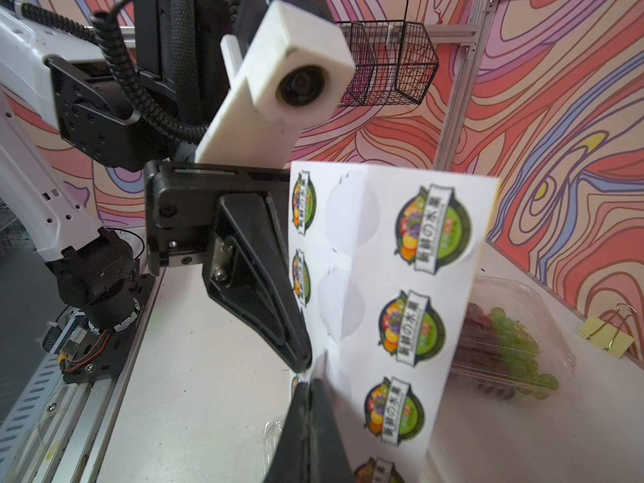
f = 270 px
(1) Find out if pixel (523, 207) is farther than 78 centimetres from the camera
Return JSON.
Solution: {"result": false}
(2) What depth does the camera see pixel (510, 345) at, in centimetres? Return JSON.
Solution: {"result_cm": 35.6}
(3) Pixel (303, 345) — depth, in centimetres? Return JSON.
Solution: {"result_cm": 11.5}
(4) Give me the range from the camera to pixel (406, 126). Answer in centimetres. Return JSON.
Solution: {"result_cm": 72.0}
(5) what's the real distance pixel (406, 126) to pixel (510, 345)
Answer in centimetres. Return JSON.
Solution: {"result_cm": 54.5}
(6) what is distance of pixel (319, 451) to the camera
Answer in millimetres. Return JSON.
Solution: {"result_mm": 64}
